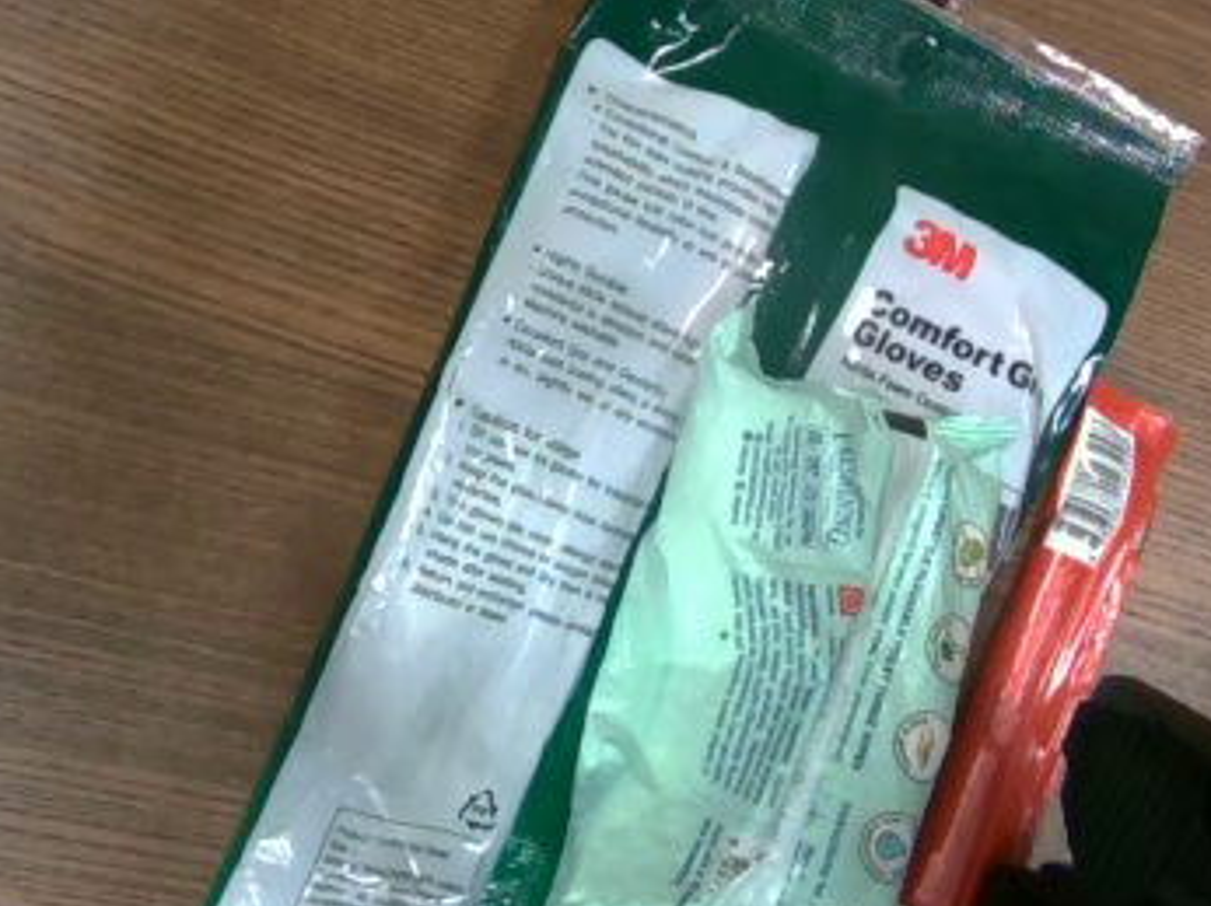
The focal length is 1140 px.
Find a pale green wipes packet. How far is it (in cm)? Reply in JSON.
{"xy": [771, 701], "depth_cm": 19.9}
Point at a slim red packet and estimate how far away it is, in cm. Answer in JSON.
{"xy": [1051, 638], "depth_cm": 23.9}
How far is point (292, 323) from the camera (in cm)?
22.9
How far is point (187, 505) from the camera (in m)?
0.23
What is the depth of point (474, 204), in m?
0.23
